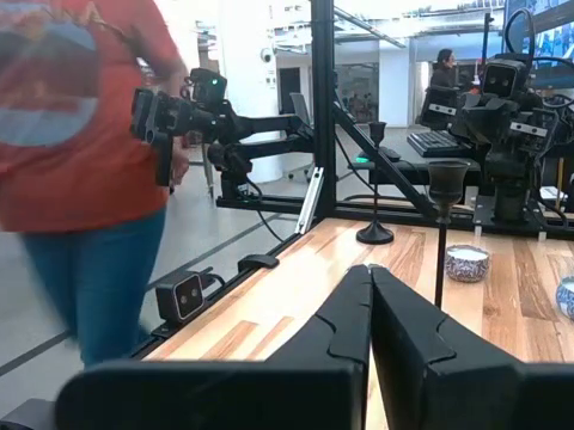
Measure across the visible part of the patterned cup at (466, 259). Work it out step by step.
True span ≈ 5.3 cm
Edge pixels: (465, 282), (468, 246)
Span in pixels = √((468 − 465)² + (282 − 246)²) = 36 px
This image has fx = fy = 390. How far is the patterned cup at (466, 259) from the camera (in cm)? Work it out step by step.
Depth = focal length × true span ÷ span in pixels = 390 × 5.3 ÷ 36 = 57.4 cm
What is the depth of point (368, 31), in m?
4.250
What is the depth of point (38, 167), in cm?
77.1
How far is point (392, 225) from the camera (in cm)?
79.7
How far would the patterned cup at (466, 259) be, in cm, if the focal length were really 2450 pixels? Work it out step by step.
Depth = focal length × true span ÷ span in pixels = 2450 × 5.3 ÷ 36 = 360.7 cm
